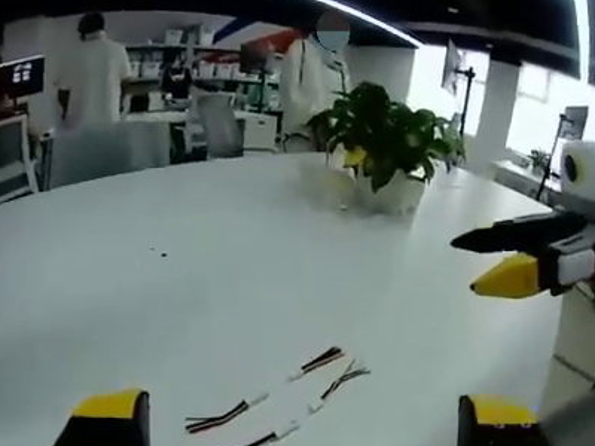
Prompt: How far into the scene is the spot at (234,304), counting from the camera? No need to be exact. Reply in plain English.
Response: Depth: 42 centimeters.

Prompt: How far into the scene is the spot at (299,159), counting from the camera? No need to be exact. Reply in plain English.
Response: Depth: 132 centimeters.

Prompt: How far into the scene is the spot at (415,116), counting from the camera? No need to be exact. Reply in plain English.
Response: Depth: 70 centimeters.

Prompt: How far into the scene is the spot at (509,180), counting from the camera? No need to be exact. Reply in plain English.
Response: Depth: 299 centimeters.

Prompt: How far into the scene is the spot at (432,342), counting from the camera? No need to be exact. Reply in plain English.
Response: Depth: 38 centimeters.

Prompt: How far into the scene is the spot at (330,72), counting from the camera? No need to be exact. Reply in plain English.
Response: Depth: 159 centimeters.

